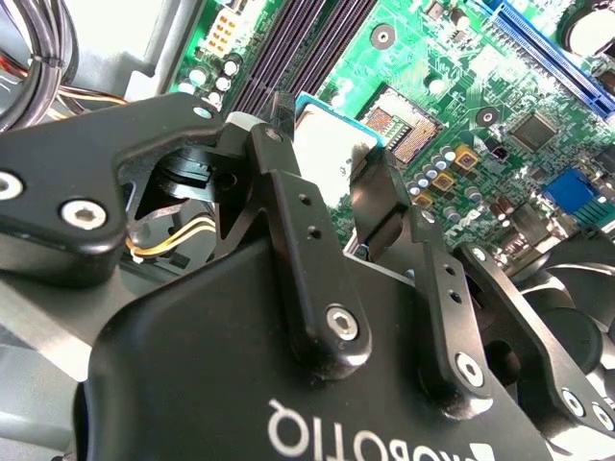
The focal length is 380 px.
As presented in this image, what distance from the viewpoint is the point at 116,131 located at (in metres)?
0.085

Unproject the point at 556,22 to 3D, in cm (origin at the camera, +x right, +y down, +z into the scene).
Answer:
(12.0, -9.9, 18.0)

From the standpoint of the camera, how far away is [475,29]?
0.183 meters

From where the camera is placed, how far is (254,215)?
0.325 ft

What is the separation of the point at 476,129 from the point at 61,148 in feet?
0.683

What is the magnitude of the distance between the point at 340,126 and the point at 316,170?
2.0 centimetres

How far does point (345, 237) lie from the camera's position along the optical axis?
0.893ft

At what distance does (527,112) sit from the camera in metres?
0.209

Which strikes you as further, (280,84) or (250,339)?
(280,84)

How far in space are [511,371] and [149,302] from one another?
4.00 inches

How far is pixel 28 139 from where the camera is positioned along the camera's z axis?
7.1 centimetres

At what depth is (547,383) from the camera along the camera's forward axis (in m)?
0.095

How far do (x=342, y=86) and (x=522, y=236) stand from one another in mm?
161

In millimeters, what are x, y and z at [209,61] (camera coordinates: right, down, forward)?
(-50, -87, 196)

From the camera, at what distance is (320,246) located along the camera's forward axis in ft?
0.270

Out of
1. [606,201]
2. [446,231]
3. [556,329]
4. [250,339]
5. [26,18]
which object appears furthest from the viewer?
[446,231]

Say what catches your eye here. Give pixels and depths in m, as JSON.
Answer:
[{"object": "cpu", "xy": [328, 142], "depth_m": 0.150}]

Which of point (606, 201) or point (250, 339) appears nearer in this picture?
point (250, 339)
